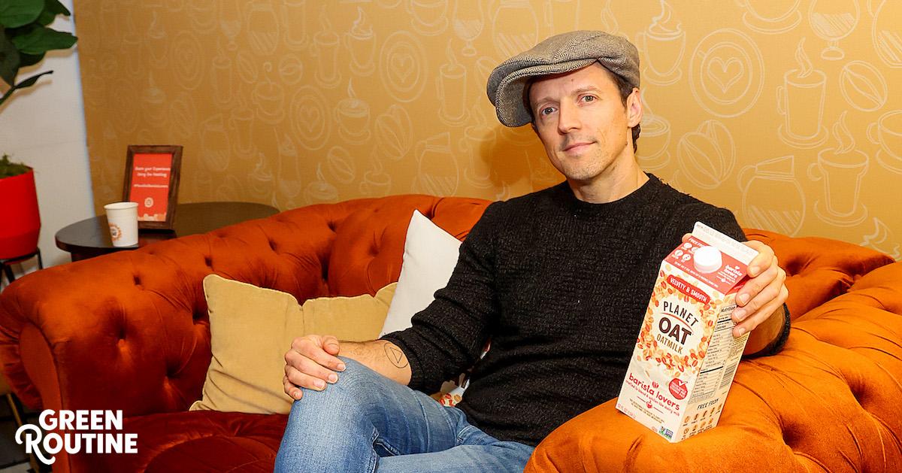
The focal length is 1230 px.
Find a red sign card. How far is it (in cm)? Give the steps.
Position in the image: (150, 185)
Opposite edges: (150, 221), (152, 153)
Size in the image = √((152 − 150)² + (221 − 153)²) = 68 px
Actual size ≈ 15.2 cm
Distance from the camera = focal length × actual size ÷ size in the image = 1230 × 15.2 ÷ 68 = 274.9 cm
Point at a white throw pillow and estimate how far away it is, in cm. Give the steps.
Position in the image: (421, 271)
Opposite edges: (397, 330), (437, 225)
Size in the image = √((437 − 397)² + (330 − 225)²) = 112 px
Actual size ≈ 20.0 cm
Distance from the camera = focal length × actual size ÷ size in the image = 1230 × 20.0 ÷ 112 = 219.6 cm
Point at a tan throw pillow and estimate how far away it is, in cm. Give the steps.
Position in the image: (269, 339)
Opposite edges: (189, 408), (395, 283)
Size in the image = √((395 − 189)² + (408 − 283)²) = 241 px
Actual size ≈ 43.4 cm
Distance from the camera = focal length × actual size ÷ size in the image = 1230 × 43.4 ÷ 241 = 221.5 cm
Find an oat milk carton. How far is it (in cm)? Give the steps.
Position in the image: (687, 338)
Opposite edges: (662, 435), (716, 231)
Size in the image = √((716 − 662)² + (435 − 231)²) = 211 px
Actual size ≈ 25.9 cm
Distance from the camera = focal length × actual size ÷ size in the image = 1230 × 25.9 ÷ 211 = 151.0 cm
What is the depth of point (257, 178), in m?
2.981
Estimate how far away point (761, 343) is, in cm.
165.7
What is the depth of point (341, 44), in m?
2.673
